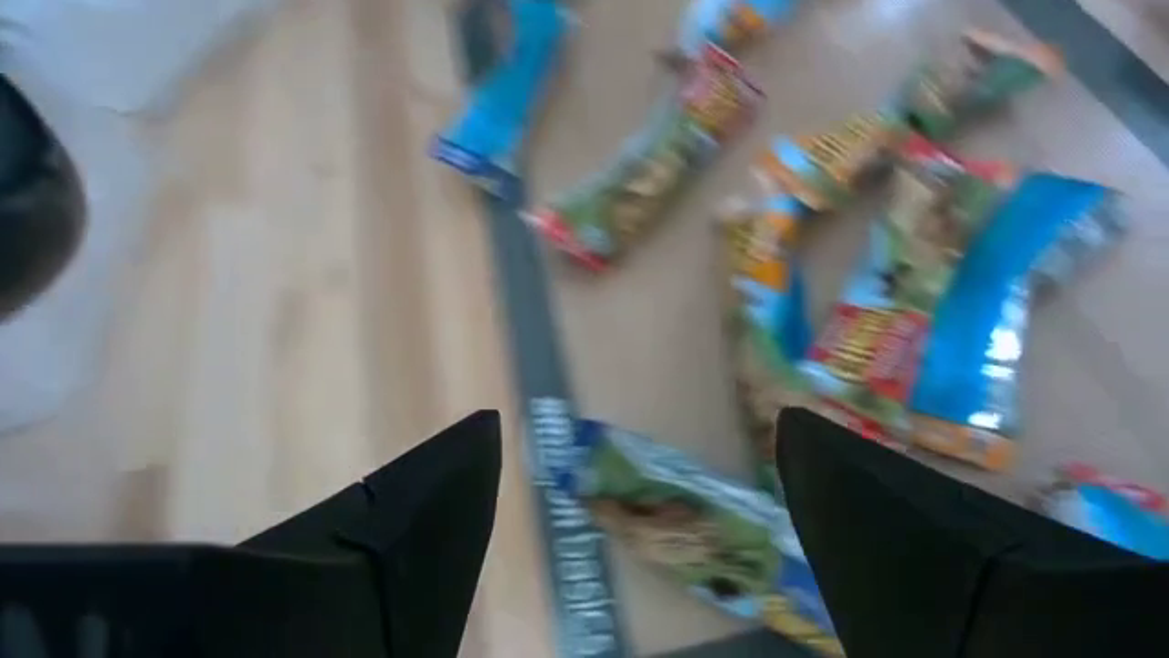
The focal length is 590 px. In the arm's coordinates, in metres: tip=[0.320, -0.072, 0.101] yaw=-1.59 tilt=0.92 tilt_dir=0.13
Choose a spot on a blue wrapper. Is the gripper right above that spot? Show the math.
Blue wrapper: pixel (477, 145)
Spot straight below the gripper: (682, 556)
Offset right in the picture ~ -0.081 m
Offset up in the picture ~ 0.188 m
Picture right, in the arm's axes = (cos(yaw), sin(yaw)) = (cos(-1.59), sin(-1.59)) = (-0.019, -1.000)
Picture up, in the arm's axes = (-sin(yaw), cos(yaw)) = (1.000, -0.019)
Move = offset right * picture right + offset up * picture up = -0.081 * (-0.019, -1.000) + 0.188 * (1.000, -0.019) = (0.190, 0.077) m
Goal = tip + move = (0.320, -0.072) + (0.190, 0.077) = (0.510, 0.005) m
Distance to move = sqrt(0.190**2 + 0.077**2) = 0.205 m
Lined up (within 0.02 m)? 0.205 >= 0.02, so no
